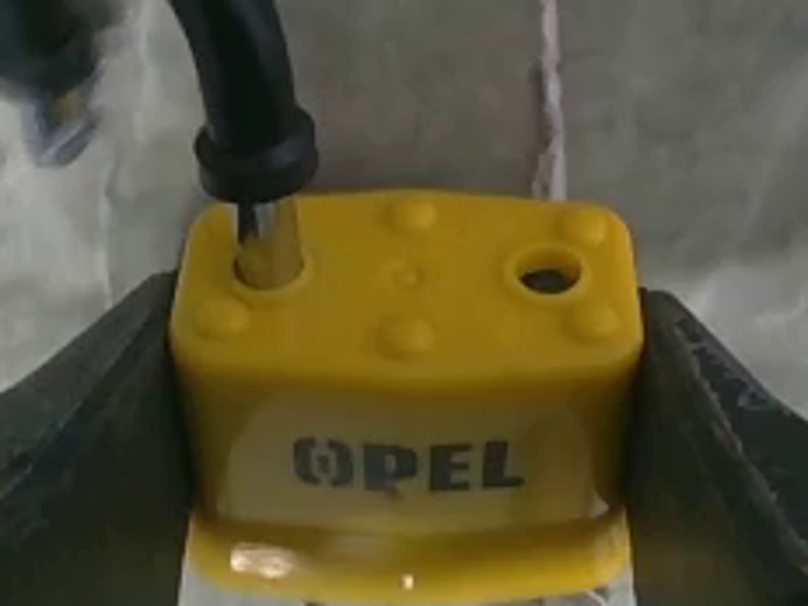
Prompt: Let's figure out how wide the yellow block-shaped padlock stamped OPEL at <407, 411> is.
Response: 4.1 centimeters

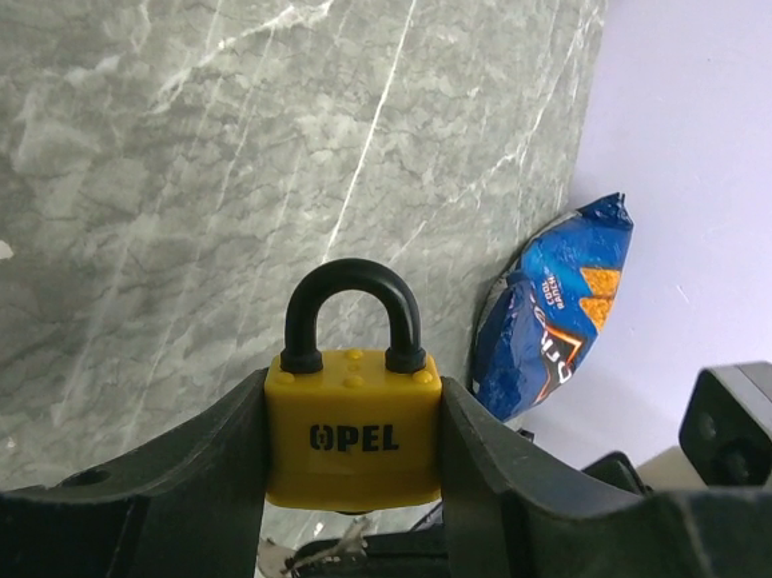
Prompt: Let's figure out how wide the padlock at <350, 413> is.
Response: 4.2 centimeters

